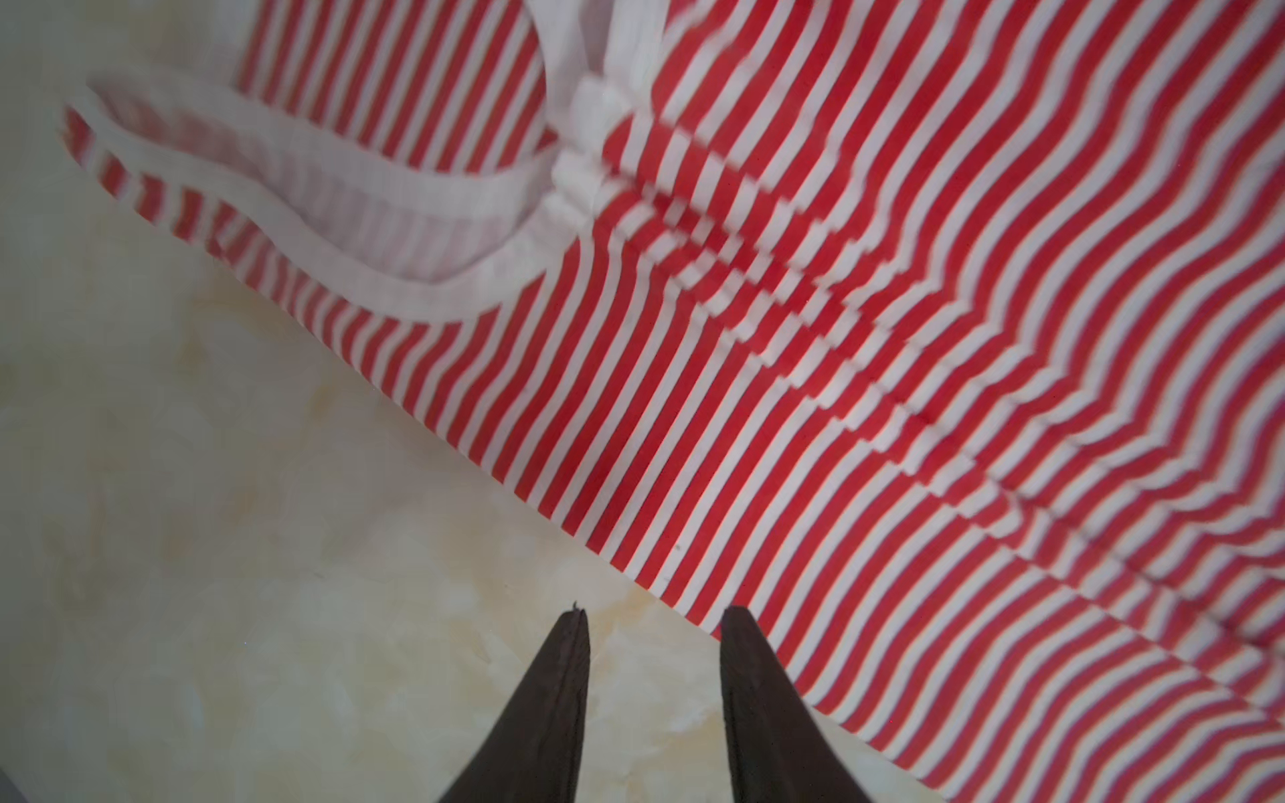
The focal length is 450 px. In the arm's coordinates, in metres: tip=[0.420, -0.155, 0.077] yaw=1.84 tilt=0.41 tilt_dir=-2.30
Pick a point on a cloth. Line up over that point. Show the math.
Cloth: pixel (850, 327)
Where the gripper would land: (684, 523)
Error right in the picture: about 0.050 m
Error up in the picture: about 0.062 m
Picture right, in the arm's axes = (cos(yaw), sin(yaw)) = (cos(1.84), sin(1.84)) = (-0.266, 0.964)
Picture up, in the arm's axes = (-sin(yaw), cos(yaw)) = (-0.964, -0.266)
Move = error right * picture right + error up * picture up = 0.050 * (-0.266, 0.964) + 0.062 * (-0.964, -0.266) = (-0.073, 0.032) m
Goal = tip + move = (0.420, -0.155) + (-0.073, 0.032) = (0.347, -0.123) m
Length of the move = sqrt((-0.073)^2 + 0.032^2) = 0.080 m
Lined up before the move (within 0.02 m)? 0.080 >= 0.02, so no
